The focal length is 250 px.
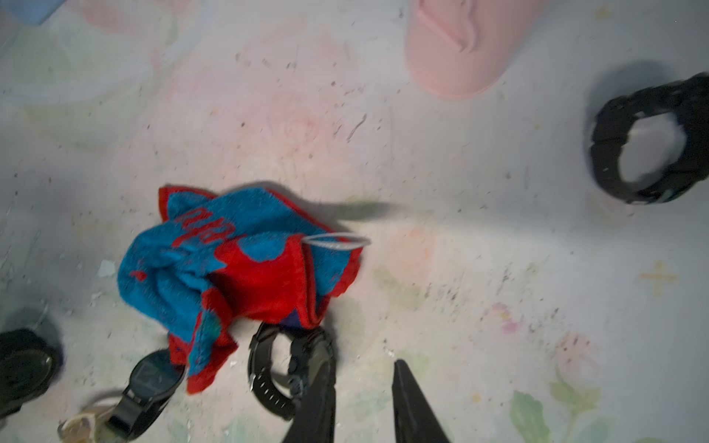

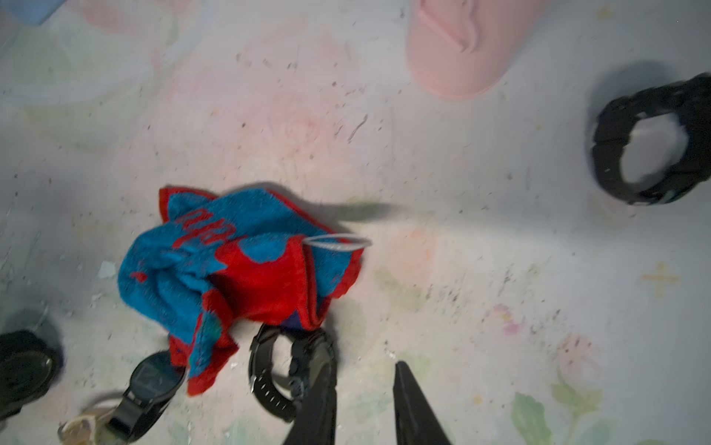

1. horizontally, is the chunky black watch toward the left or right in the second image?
right
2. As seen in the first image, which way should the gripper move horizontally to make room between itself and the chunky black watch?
left
